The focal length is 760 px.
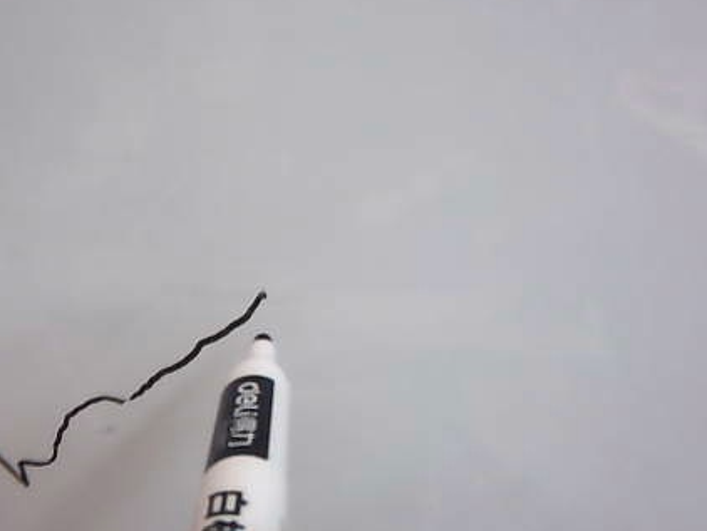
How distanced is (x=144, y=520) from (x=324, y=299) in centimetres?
11.7

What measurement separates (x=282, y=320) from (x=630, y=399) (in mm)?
104

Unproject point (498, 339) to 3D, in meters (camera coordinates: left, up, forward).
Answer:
(-0.042, -0.021, 0.225)

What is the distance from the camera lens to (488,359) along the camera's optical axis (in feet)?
0.748

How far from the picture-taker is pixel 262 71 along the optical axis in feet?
0.704

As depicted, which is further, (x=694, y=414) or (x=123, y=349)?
(x=123, y=349)

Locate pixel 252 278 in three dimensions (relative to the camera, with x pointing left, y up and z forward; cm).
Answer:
(3.2, -0.4, 23.6)

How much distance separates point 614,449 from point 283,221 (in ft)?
0.385

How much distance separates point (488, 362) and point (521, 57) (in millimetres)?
86

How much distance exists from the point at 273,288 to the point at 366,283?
29 millimetres

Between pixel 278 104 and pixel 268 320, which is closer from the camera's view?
pixel 278 104

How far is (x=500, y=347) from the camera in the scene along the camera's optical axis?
8.90 inches

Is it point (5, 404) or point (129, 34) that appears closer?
point (129, 34)

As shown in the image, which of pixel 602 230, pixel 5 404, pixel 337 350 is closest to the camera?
pixel 602 230

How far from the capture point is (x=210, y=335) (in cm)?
24.6

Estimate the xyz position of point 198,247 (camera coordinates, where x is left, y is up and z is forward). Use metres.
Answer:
(0.049, 0.006, 0.237)

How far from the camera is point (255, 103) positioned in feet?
0.715

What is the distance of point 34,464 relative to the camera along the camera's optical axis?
0.279m

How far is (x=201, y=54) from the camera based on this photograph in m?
0.217

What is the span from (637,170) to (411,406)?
0.308 feet

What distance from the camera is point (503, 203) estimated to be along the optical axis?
21.3cm

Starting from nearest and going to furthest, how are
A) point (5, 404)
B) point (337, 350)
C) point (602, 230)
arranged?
point (602, 230) < point (337, 350) < point (5, 404)

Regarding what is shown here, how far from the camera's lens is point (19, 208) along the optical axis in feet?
0.808
